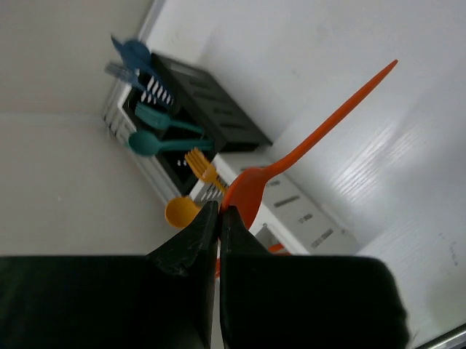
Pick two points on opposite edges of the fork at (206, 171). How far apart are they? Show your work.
Real span ≈ 2.4 cm
Opposite edges: (198, 179), (213, 166)
Span in the image = √((213 - 198)² + (179 - 166)²) = 20 px
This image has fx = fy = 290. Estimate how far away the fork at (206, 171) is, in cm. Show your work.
Depth = focal length × real span / span in the image = 290 × 2.4 / 20 = 34.8 cm
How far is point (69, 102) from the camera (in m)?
0.659
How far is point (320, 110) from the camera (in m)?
0.411
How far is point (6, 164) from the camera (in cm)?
50.3
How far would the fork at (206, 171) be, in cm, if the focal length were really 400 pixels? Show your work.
Depth = focal length × real span / span in the image = 400 × 2.4 / 20 = 48.0 cm
